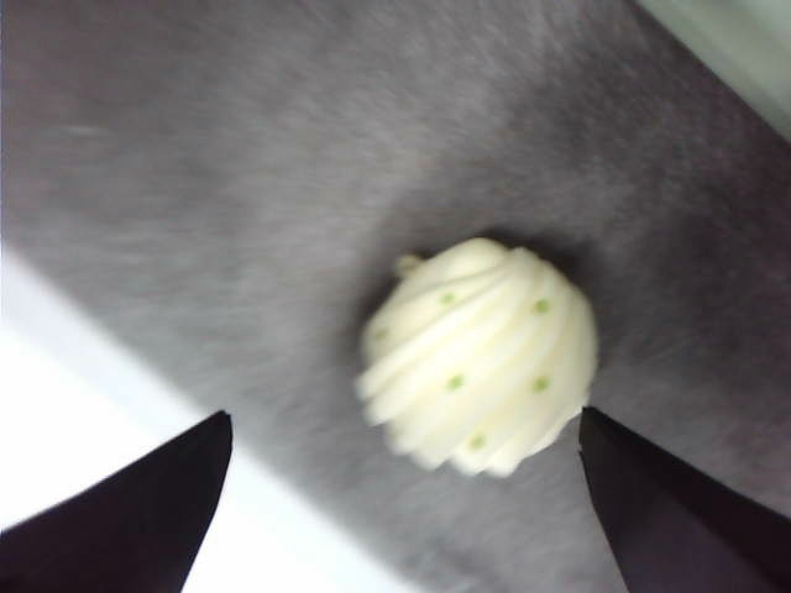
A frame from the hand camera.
Question: What direction, left or right, puts the gripper in line with the ridged bun at <481, 356>? Answer in JSON.
Answer: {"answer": "right"}

Question: Which way in the onboard image, up or down, gets the tool pointing at the ridged bun at <481, 356>? Answer in JSON.
Answer: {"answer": "up"}

